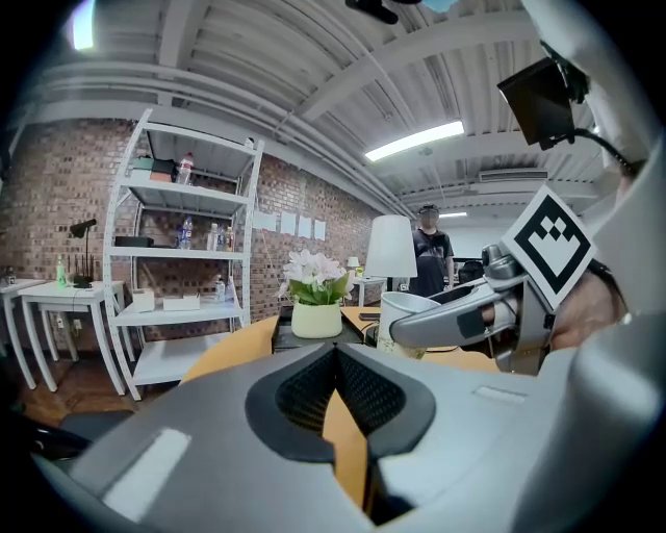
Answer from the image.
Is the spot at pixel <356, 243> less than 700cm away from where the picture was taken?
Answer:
yes
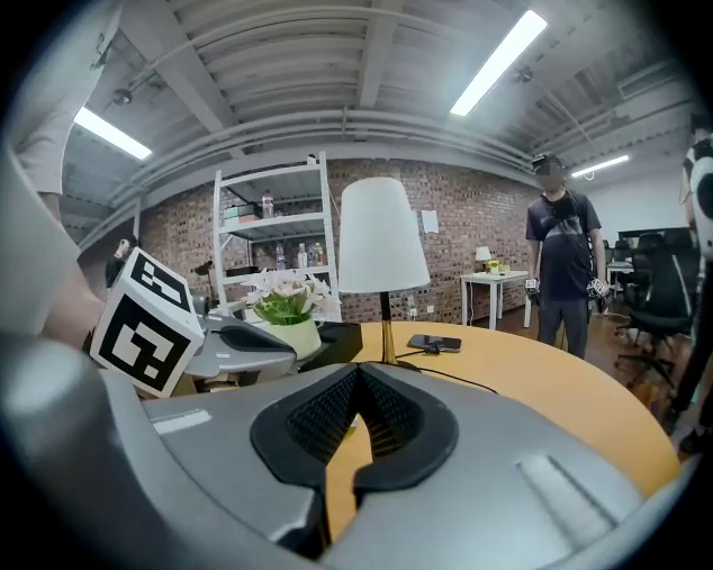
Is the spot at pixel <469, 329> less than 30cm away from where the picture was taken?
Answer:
no
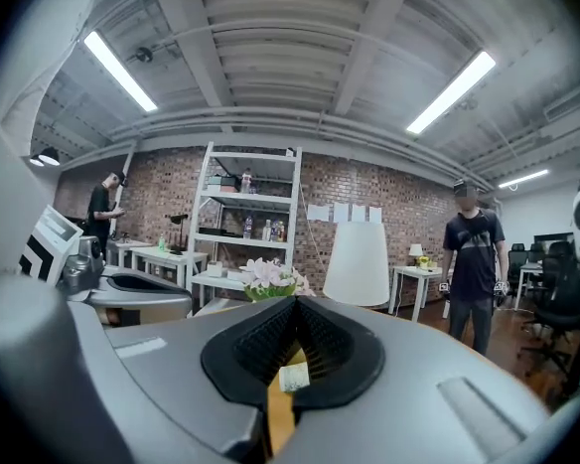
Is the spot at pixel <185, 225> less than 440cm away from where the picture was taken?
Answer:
yes
